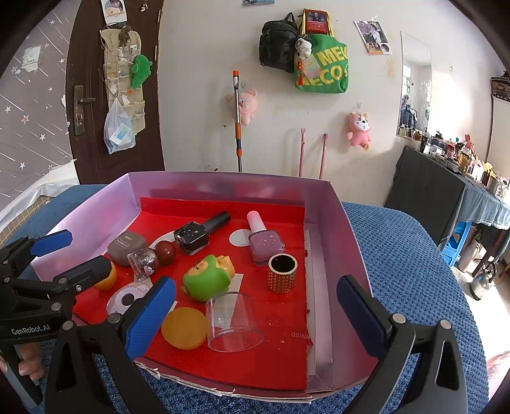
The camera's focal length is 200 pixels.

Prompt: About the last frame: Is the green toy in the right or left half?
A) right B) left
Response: B)

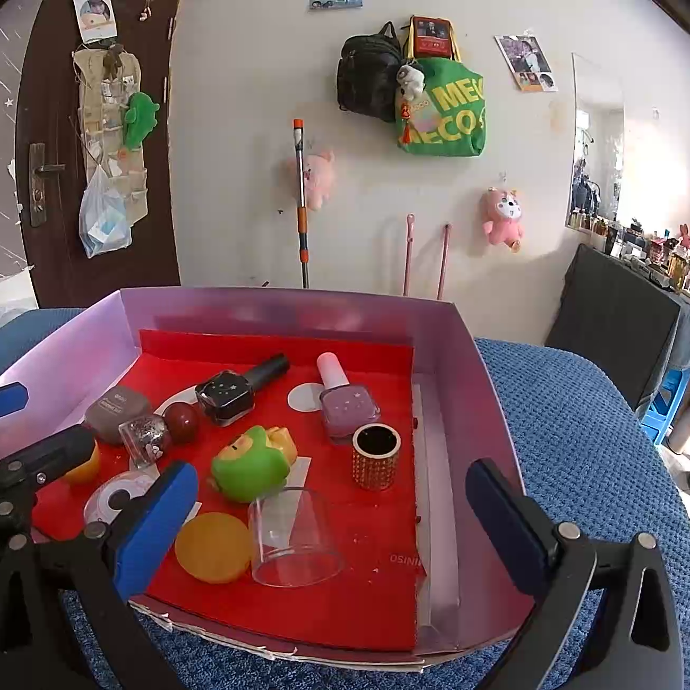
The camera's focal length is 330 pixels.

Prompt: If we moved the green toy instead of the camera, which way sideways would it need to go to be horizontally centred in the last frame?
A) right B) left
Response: A)

